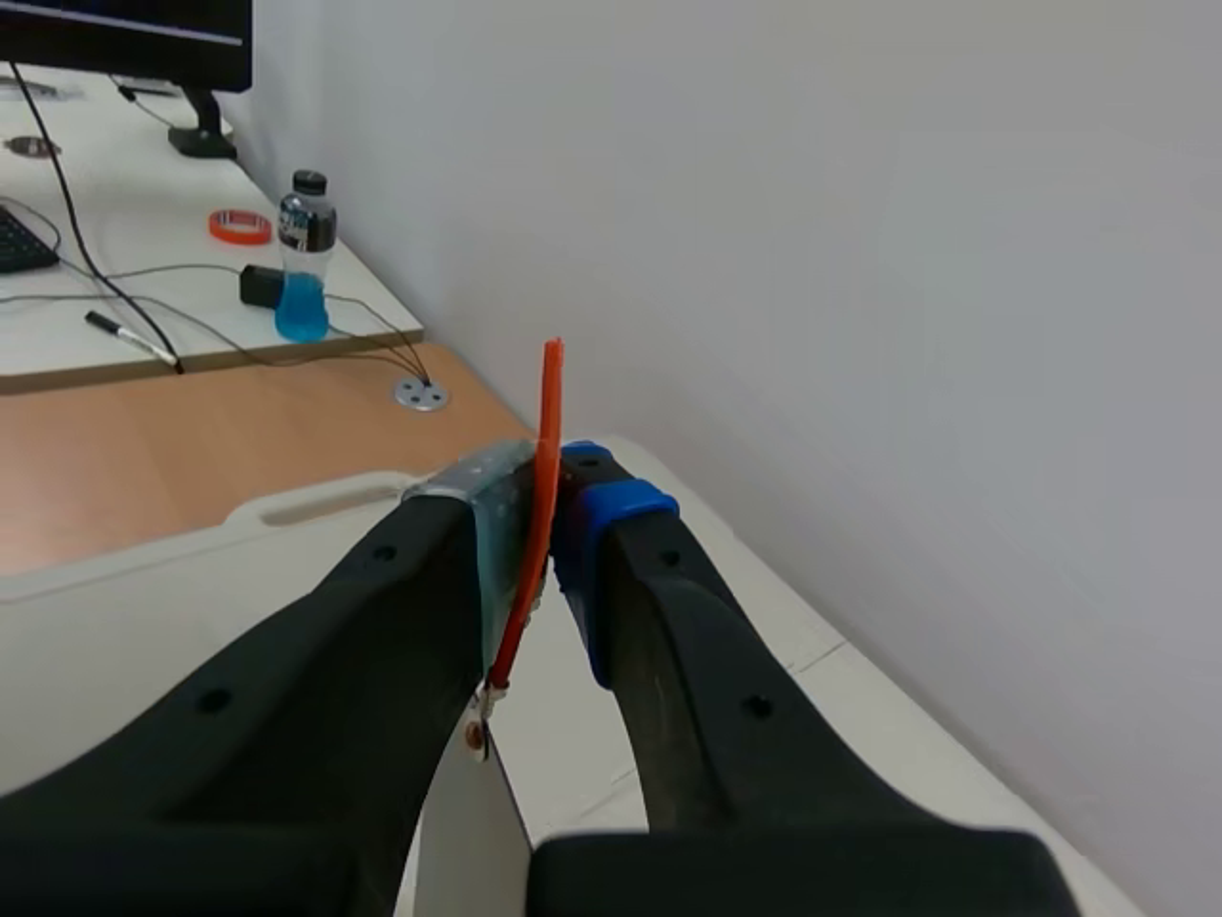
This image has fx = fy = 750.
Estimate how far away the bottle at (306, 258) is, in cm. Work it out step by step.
Actual size ≈ 22.5 cm
Edges: (303, 341), (310, 171)
Size in the image = √((310 - 303)² + (341 - 171)²) = 170 px
Distance from the camera = focal length · actual size / size in the image = 750 · 22.5 / 170 = 99.3 cm
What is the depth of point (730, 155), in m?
0.702
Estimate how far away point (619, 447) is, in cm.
67.1
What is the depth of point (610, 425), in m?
0.911
